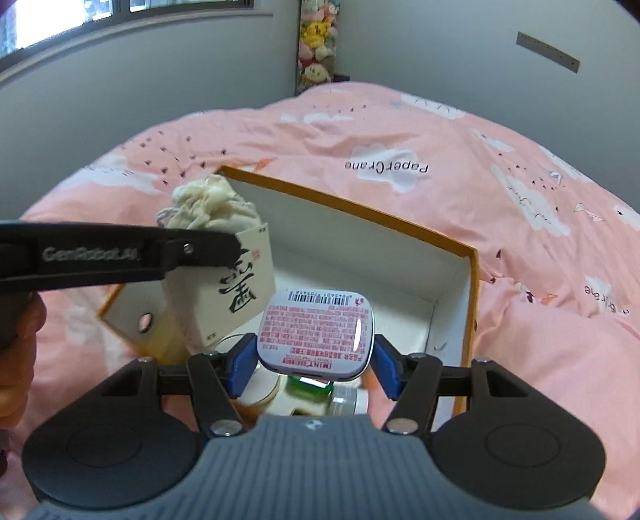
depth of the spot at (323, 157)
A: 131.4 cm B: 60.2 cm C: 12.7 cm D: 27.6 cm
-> B
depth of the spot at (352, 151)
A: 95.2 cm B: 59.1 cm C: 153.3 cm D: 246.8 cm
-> B
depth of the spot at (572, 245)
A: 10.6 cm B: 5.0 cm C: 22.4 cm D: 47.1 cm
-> D
